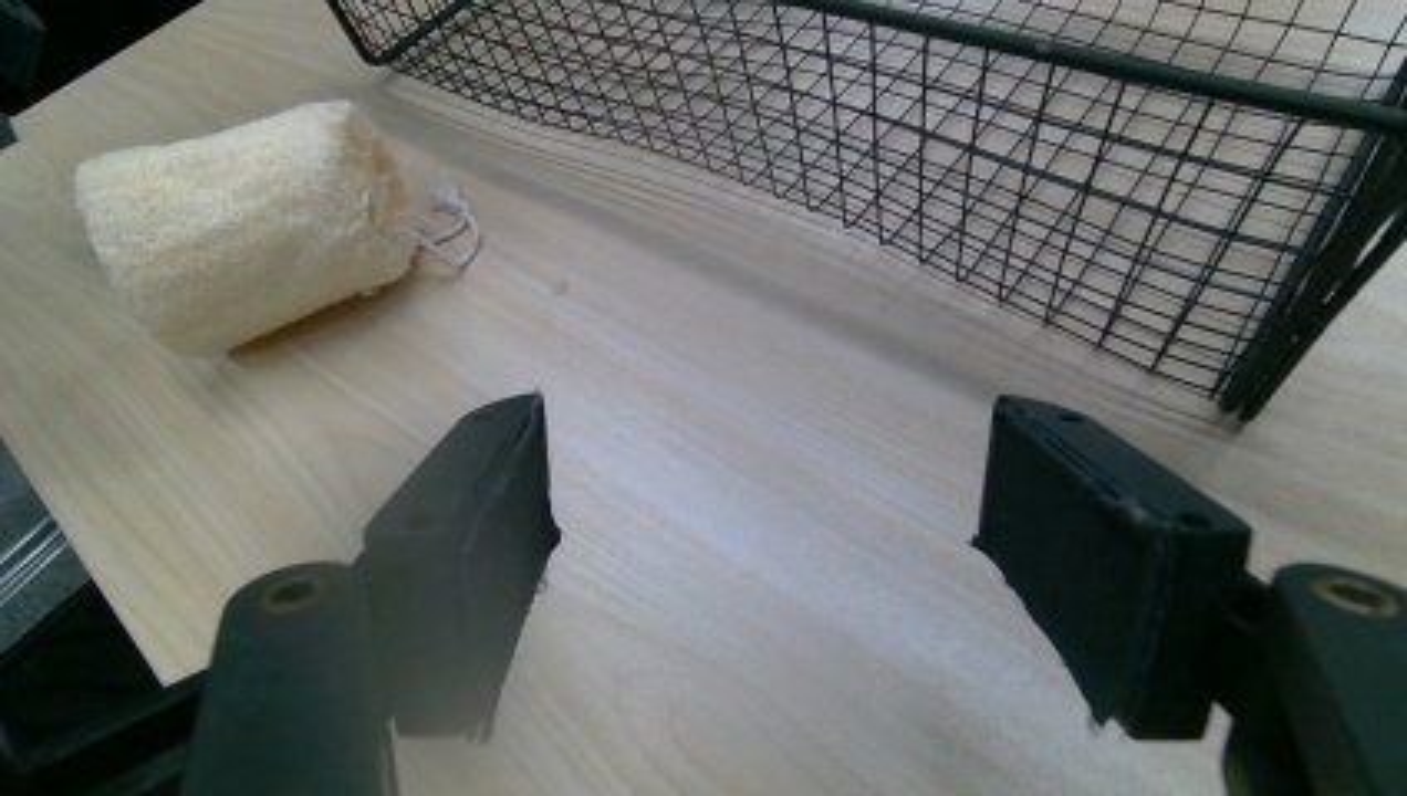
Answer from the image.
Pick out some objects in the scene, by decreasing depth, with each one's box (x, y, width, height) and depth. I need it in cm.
1. beige loofah sponge: [76, 103, 339, 252]; 20.6 cm
2. black wire basket: [329, 0, 1078, 418]; 20.3 cm

